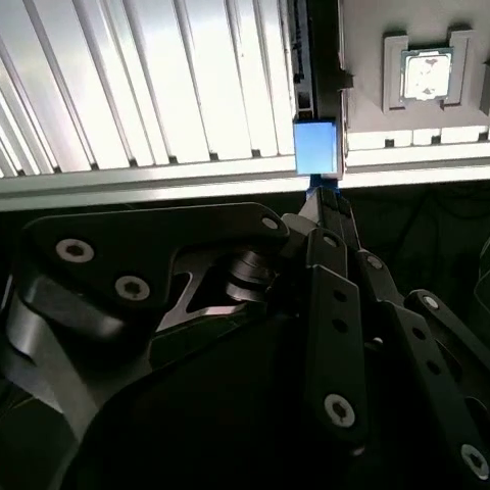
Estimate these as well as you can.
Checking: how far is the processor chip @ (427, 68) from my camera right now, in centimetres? The z-distance from the camera to the processor chip @ (427, 68) is 30 centimetres.
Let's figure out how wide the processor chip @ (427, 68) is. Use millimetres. The real width of the processor chip @ (427, 68) is roughly 35 millimetres.
